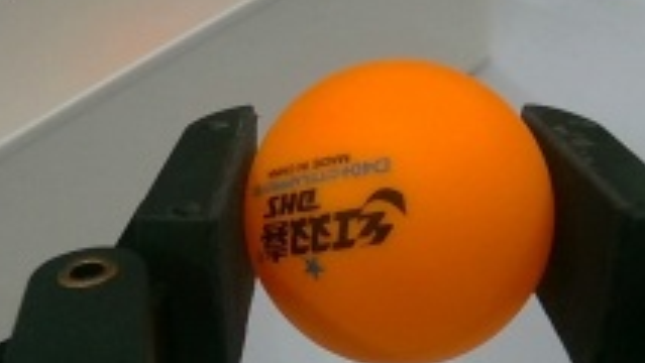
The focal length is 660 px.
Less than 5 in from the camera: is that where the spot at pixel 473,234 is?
yes
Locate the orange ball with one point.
398,210
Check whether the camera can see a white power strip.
no
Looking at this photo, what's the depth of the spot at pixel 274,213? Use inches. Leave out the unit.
3.3
